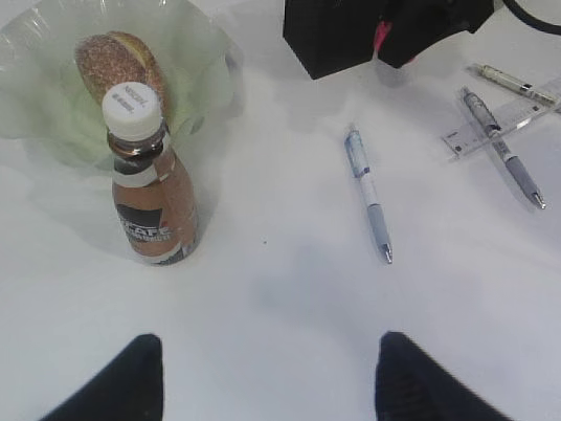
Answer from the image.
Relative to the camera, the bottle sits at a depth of 34 centimeters.
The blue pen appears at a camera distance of 48 centimeters.
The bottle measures 5 centimeters across.
